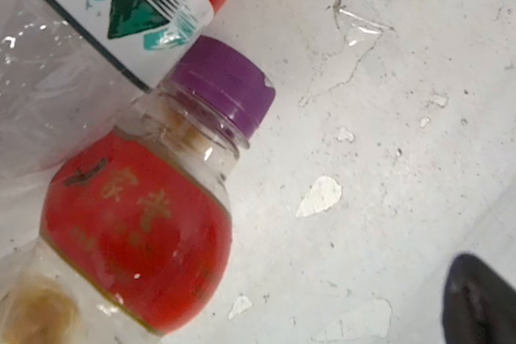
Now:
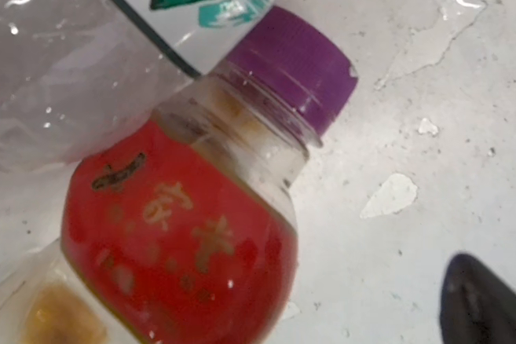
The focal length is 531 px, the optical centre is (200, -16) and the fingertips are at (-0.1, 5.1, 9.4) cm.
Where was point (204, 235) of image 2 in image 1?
[147, 203]
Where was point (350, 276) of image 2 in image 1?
[292, 269]
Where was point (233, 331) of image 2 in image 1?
[183, 289]
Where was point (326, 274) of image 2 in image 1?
[271, 269]
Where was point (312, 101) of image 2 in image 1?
[239, 109]
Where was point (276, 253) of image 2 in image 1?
[213, 225]
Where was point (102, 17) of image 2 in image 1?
[73, 47]
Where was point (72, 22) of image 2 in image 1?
[51, 52]
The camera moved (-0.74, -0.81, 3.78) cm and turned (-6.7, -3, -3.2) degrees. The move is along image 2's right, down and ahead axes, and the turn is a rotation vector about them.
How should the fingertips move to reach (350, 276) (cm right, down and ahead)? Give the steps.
Match in image 1: (292, 269)
Lens distortion: small
Corrected for the turn = (292, 269) rotated by (6.7, 3, 3.2) degrees = (301, 201)
Shift in y = 201 - 276 = -75 px
Pixels from centre = 201 - (-16) = 217 px
Depth = (focal length * move down - pixels from centre * move ahead) / shift = (531 * (-0.81) - 217 * 3.78) / (-75) = (-430.11 - 820.26) / (-75) = -1250.37 / (-75) = 16.7 cm
Right of the camera: about 4.7 cm
Down from the camera: about 8.6 cm
Offset = (right, down, depth) - fingertips = (4.7, 8.6, 16.7) - (-0.1, 5.1, 9.4) = (4.8, 3.5, 7.3) cm
Between the fingers? no
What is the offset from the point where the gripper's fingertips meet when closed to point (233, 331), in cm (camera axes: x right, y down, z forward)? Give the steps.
Match in image 1: (183, 289)
Lens distortion: small
Corrected for the turn = (183, 289) rotated by (6.7, 3, 3.2) degrees = (197, 210)
Shift in y = 210 - 331 = -121 px
Pixels from centre = 210 - (-16) = 226 px
Depth = (focal length * move down - pixels from centre * move ahead) / shift = (531 * (-0.81) - 226 * 3.78) / (-121) = (-430.11 - 854.28) / (-121) = -1284.39 / (-121) = 10.6 cm
Right of the camera: about 0.7 cm
Down from the camera: about 6.5 cm
Offset = (right, down, depth) - fingertips = (0.7, 6.5, 10.6) - (-0.1, 5.1, 9.4) = (0.8, 1.4, 1.2) cm
Between the fingers? maybe
